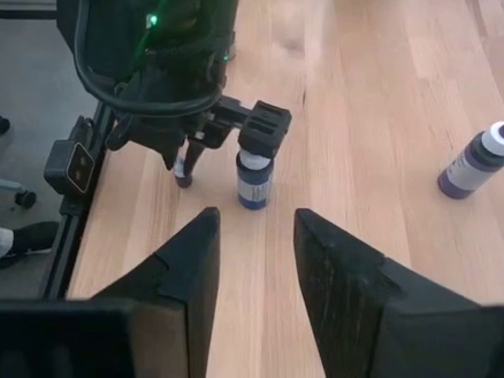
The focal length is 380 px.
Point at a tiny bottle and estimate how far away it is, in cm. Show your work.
Location: (489, 153)
Edge pixels: (473, 140), (501, 167)
Size in pixels = sqrt((501 - 473)^2 + (167 - 140)^2) = 39 px
True size: about 3.4 cm
Distance from the camera = focal length * true size / size in pixels = 380 * 3.4 / 39 = 33.1 cm
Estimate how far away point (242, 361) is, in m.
0.327
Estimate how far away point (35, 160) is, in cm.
144.1
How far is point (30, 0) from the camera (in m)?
1.972
